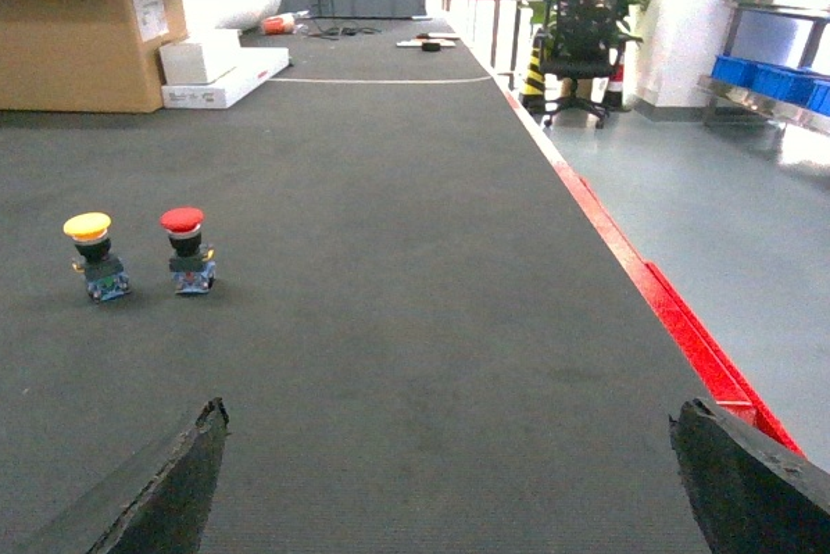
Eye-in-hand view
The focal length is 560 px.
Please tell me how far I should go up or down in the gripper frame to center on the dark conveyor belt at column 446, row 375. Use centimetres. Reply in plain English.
The up/down move of the end effector in its own frame that lines it up with the dark conveyor belt at column 446, row 375 is 21.3 centimeters down.
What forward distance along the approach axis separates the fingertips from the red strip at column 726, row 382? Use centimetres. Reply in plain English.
Measured along the approach axis, the fingertips are short of the red strip at column 726, row 382 by 27.5 centimeters.
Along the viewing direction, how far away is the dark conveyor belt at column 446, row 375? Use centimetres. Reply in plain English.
Looking through the camera, the dark conveyor belt at column 446, row 375 is about 44.7 centimeters away.
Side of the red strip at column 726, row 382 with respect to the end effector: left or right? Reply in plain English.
In the photo, the red strip at column 726, row 382 is found to the right of the gripper.
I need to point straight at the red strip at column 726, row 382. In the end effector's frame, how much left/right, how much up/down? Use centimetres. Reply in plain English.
In the gripper's own frame, pointing the fingers straight at the red strip at column 726, row 382 calls for a shift of 25.0 centimeters right and 21.7 centimeters down.
